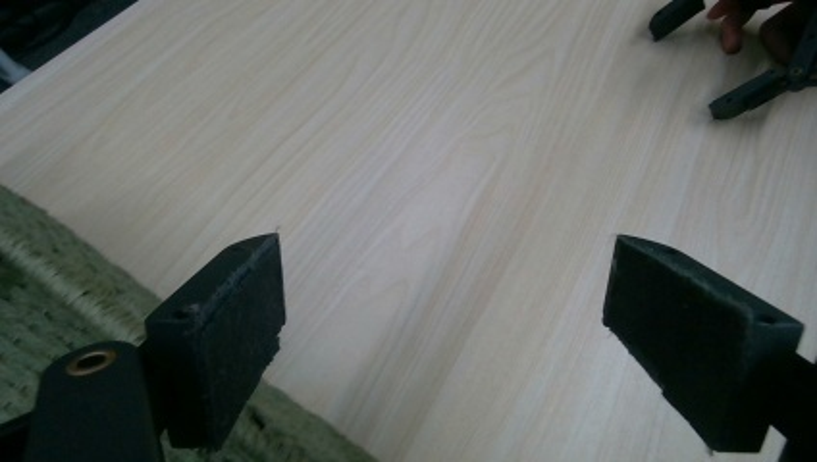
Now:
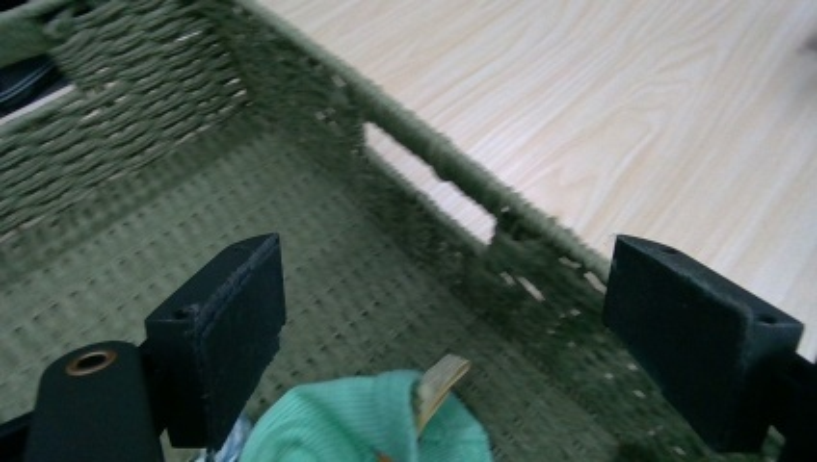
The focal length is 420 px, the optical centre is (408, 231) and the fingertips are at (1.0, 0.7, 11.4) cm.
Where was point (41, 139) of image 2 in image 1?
out of view
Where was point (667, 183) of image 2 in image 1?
[515, 220]
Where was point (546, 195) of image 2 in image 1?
[387, 264]
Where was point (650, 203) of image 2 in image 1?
[499, 247]
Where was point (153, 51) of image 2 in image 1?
out of view
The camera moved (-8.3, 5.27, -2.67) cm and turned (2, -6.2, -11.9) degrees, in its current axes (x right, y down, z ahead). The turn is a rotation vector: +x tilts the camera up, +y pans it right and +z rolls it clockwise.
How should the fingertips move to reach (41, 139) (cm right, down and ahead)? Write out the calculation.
Match in image 1: out of view, so can't triangulate
Depth by eye ≈ 24.2 cm
Right of the camera ≈ -21.4 cm
Down from the camera ≈ -5.4 cm
Offset = (right, down, depth) - fingertips = (-21.4, -5.4, 24.2) - (1.0, 0.7, 11.4) = (-22.4, -6.1, 12.8) cm
Between the fingers? no
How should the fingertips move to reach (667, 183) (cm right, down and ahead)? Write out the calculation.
Match in image 1: (515, 220)
Lens distortion: small
Corrected for the turn = (515, 220) rotated by (-2, 6.2, 11.9) degrees = (563, 262)
Shift in x = 563 - 667 = -104 px
Pixels from centre = 563 - 408 = 155 px
Depth = (focal length × move right - pixels from centre × move ahead) / shift = (420 × (-8.3) - 155 × (-2.67)) / (-104) = (-3486 - (-413.85)) / (-104) = -3072.15 / (-104) = 29.5 cm
Right of the camera = (x - centre x) × depth / focal length = (667 - 408) × 29.5 / 420 = 18.2 cm
Down from the camera = (y - centre y) × depth / focal length = (183 - 231) × 29.5 / 420 = -3.4 cm
Offset = (right, down, depth) - fingertips = (18.2, -3.4, 29.5) - (1.0, 0.7, 11.4) = (17.2, -4.1, 18.1) cm
Between the fingers? no
